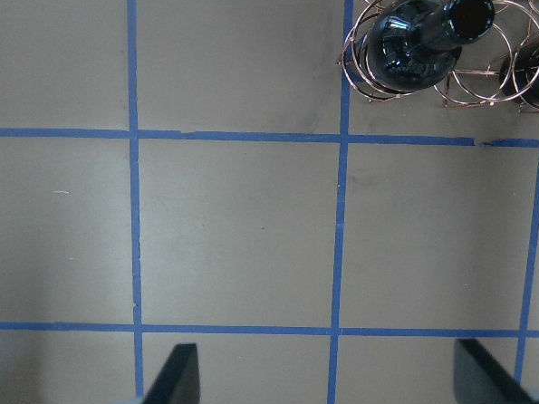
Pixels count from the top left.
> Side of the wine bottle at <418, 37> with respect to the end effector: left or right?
Right, I think.
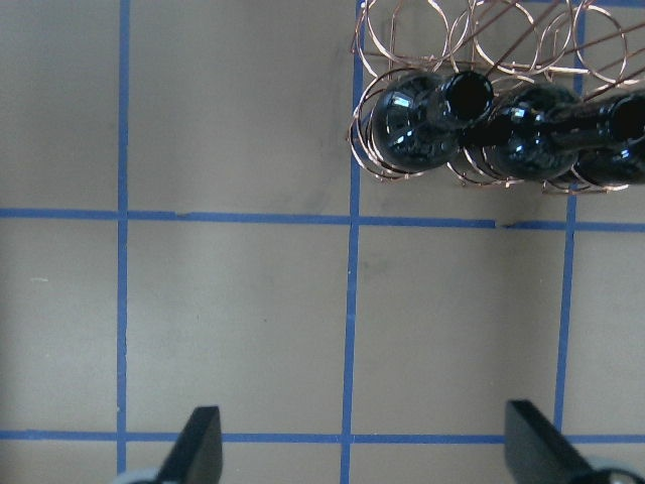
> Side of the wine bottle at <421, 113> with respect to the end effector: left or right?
Right, I think.
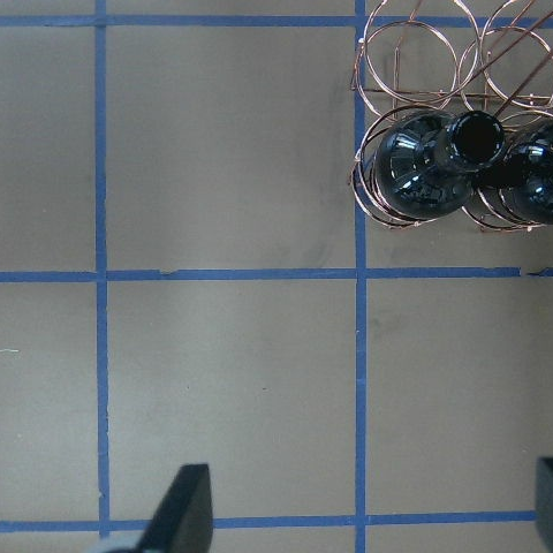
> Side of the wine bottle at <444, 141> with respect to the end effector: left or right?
Right, I think.
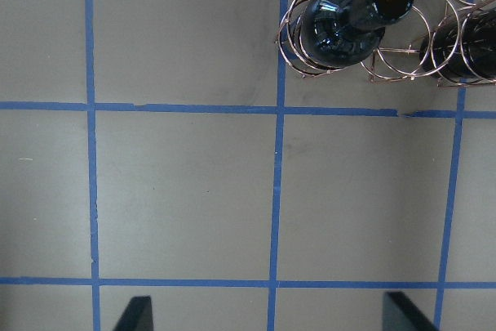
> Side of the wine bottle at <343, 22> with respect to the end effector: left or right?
Right, I think.
